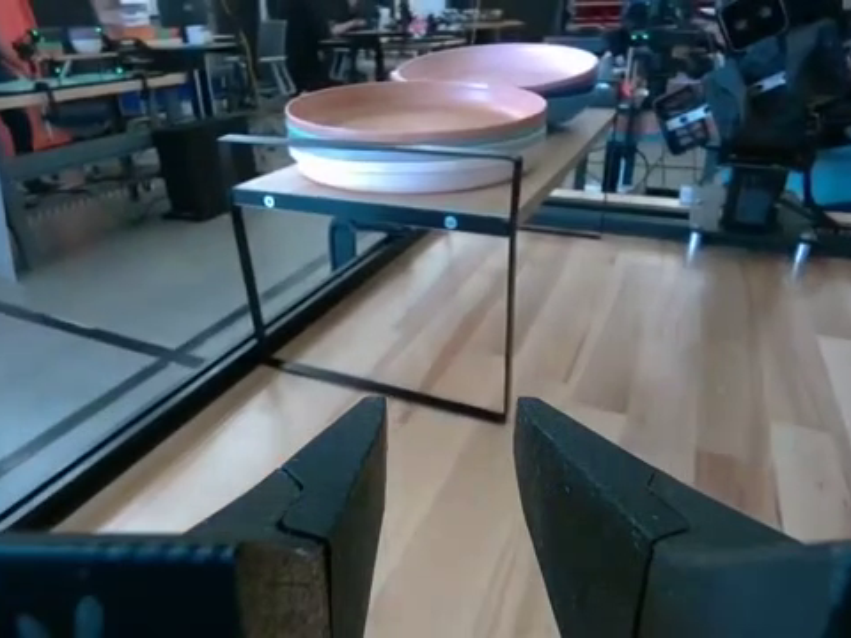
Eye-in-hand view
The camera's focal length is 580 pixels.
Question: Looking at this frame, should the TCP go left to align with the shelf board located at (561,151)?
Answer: Nope

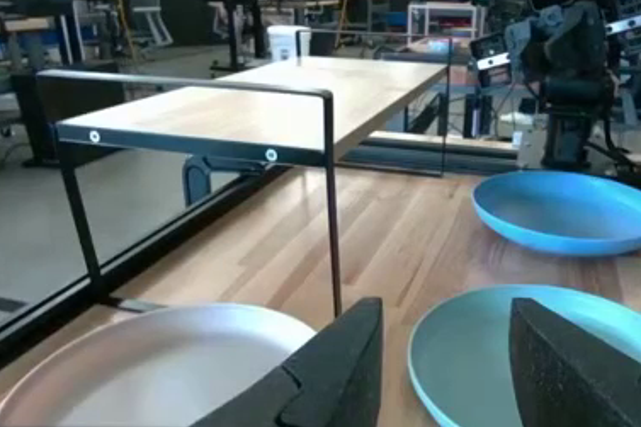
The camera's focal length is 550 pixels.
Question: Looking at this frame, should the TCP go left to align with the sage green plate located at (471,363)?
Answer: Nope

